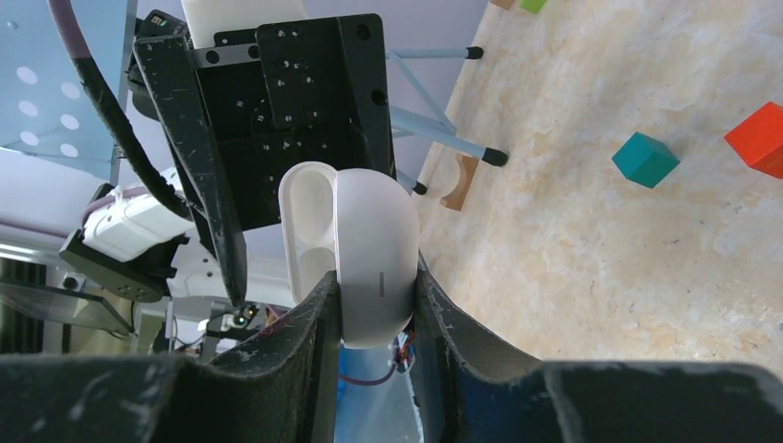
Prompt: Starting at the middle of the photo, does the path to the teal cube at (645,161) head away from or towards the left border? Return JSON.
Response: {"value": "away from"}

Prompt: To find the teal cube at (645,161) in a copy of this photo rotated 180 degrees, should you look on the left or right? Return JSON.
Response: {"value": "left"}

